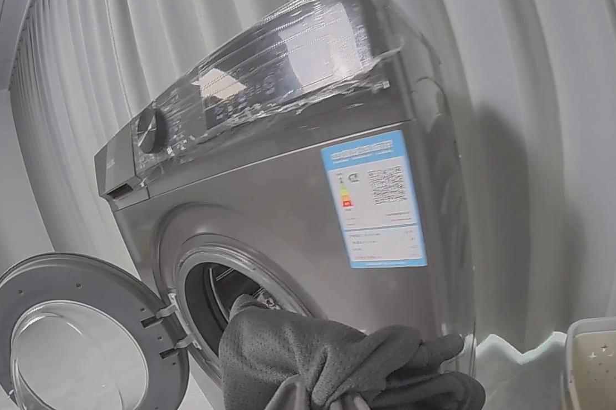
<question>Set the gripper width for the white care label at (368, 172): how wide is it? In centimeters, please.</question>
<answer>6.6</answer>
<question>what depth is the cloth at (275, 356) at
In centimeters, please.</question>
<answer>9.1</answer>
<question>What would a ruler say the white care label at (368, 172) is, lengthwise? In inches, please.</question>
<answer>4.3</answer>
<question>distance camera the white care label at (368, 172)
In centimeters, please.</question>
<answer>22.1</answer>
